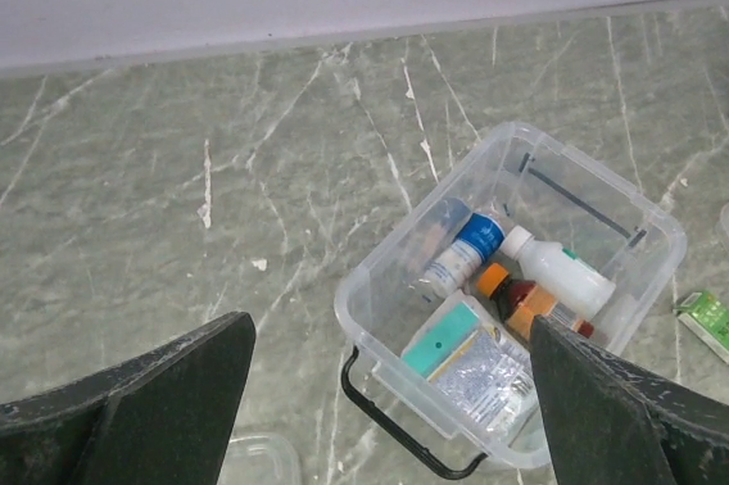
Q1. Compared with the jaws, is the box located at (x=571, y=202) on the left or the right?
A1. right

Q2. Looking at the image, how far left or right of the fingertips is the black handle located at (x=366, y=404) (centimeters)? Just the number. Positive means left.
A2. 3.7

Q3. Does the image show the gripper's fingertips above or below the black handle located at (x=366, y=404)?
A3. above

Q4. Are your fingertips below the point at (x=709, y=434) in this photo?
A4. no

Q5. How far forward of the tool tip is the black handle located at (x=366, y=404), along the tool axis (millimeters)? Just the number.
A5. 94

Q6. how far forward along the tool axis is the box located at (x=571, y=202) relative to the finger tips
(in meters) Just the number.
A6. 0.236

